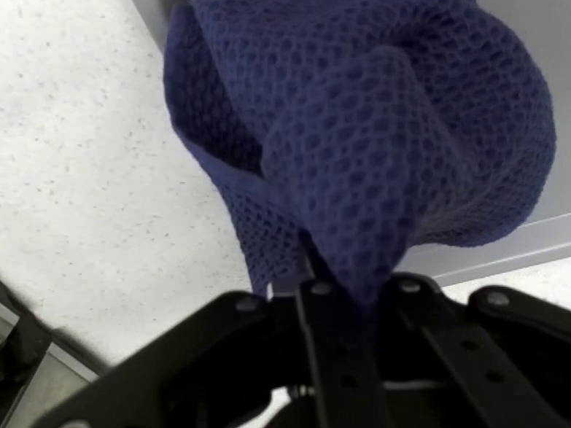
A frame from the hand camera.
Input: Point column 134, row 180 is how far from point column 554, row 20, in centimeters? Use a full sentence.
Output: From point column 554, row 20 to point column 134, row 180 it is 23.0 cm.
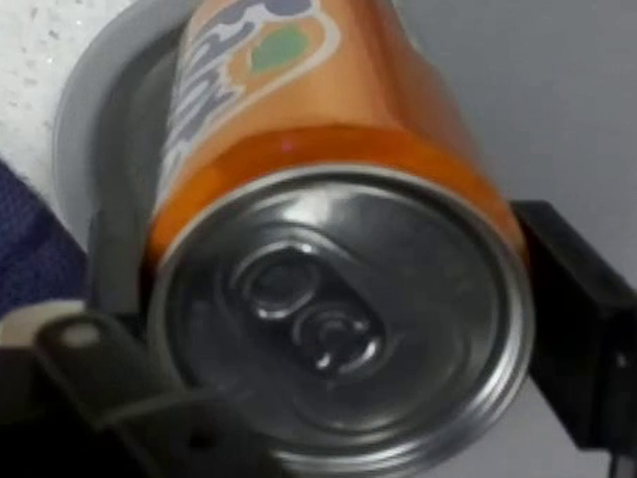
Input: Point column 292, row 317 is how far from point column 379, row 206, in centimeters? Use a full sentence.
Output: From point column 379, row 206 to point column 292, row 317 it is 2.0 cm.
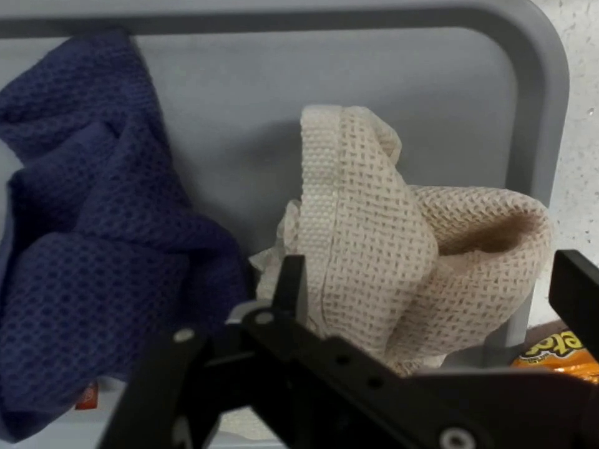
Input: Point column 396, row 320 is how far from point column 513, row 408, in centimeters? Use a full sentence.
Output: From point column 513, row 408 to point column 396, row 320 it is 11.0 cm.
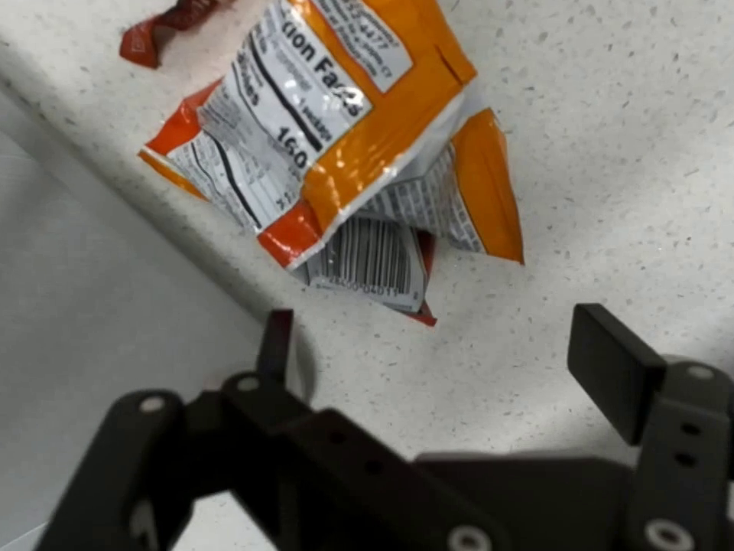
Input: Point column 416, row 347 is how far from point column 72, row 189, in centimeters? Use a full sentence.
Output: From point column 72, row 189 to point column 416, row 347 it is 15.8 cm.
